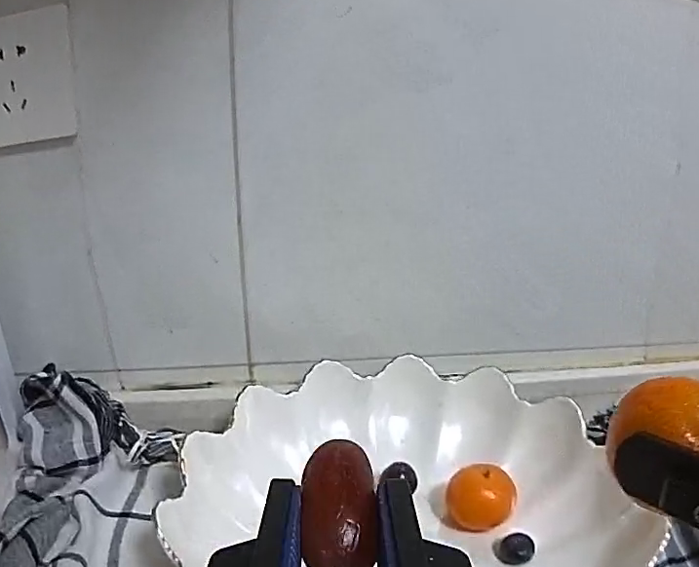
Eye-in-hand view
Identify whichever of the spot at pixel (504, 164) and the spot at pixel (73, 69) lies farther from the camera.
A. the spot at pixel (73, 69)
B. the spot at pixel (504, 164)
B
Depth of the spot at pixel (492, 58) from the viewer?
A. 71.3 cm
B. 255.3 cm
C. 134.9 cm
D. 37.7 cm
D
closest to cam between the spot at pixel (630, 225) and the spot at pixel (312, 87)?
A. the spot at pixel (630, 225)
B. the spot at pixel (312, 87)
B
